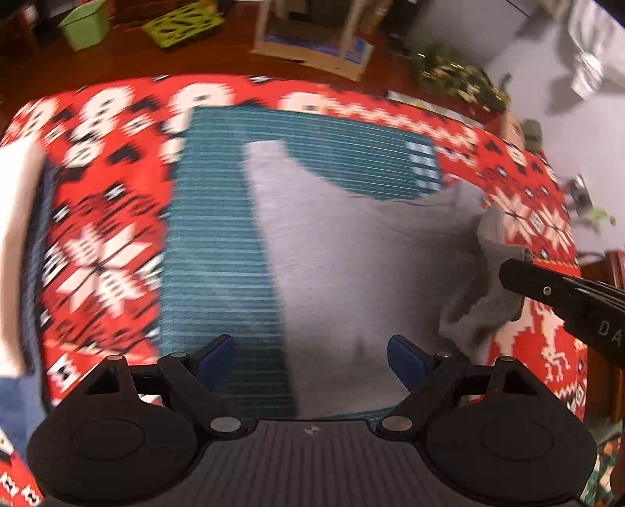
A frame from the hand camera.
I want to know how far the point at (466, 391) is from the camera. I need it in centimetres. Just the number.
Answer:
8.3
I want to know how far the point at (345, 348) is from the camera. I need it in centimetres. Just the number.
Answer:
23.1
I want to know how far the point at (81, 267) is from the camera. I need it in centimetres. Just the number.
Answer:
20.6
